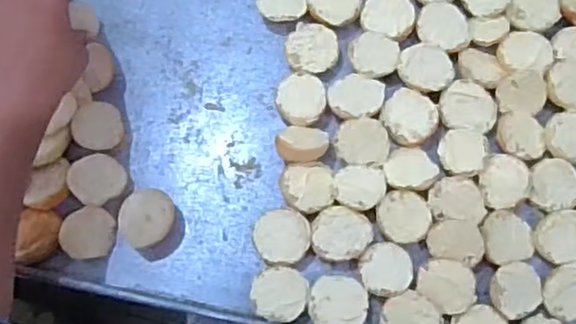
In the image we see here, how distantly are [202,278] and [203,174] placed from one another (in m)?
0.081

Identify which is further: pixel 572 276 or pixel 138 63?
pixel 138 63

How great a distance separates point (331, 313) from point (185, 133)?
0.610 feet

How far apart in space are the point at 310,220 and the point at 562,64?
23.5 cm

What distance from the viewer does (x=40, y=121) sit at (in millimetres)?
413

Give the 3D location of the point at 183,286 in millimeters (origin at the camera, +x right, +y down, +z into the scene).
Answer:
(-75, 92, 467)

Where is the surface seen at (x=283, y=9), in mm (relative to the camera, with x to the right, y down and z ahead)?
(-2, -127, 506)

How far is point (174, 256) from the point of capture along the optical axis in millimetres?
475

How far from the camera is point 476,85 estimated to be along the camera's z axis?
46.9cm

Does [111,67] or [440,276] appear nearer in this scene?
[440,276]

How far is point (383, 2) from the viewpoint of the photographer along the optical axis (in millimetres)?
500

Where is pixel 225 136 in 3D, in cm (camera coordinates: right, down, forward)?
(-4.8, -2.1, 50.0)

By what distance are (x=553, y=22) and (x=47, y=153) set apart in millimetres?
415

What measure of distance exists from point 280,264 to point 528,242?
0.606ft

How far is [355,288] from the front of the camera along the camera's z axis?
1.443 feet

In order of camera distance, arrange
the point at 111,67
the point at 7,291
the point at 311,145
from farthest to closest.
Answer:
the point at 111,67 → the point at 311,145 → the point at 7,291

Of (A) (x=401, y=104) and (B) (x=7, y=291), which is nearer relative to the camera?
(B) (x=7, y=291)

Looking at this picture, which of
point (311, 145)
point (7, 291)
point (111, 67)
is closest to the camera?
point (7, 291)

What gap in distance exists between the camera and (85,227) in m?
0.477

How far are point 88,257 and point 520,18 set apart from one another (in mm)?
388

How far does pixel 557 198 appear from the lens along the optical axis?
0.444 metres

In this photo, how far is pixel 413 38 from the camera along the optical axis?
0.494 metres

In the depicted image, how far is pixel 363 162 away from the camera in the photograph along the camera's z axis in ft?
1.543
